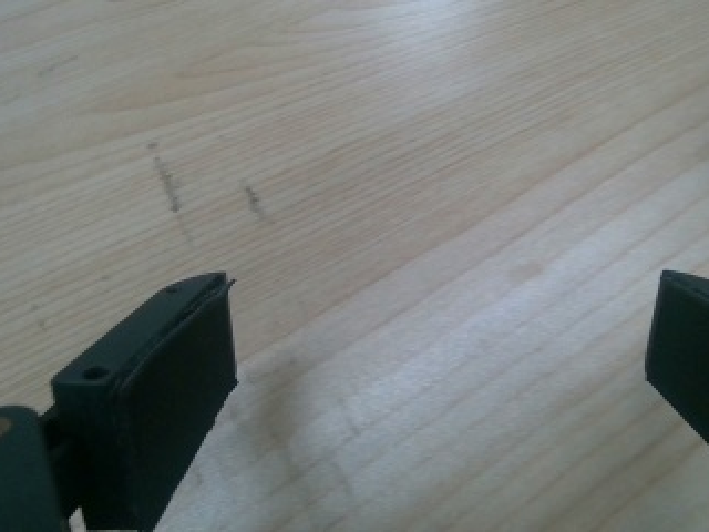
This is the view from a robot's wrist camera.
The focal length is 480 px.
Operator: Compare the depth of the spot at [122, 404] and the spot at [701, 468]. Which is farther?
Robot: the spot at [701, 468]
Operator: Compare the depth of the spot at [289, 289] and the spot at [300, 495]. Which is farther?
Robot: the spot at [289, 289]
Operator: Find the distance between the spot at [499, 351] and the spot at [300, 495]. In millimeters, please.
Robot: 56 mm
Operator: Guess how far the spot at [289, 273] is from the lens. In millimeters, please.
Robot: 131 mm
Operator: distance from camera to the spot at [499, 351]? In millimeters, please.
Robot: 115 mm
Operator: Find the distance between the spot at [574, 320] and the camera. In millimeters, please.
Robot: 117 mm
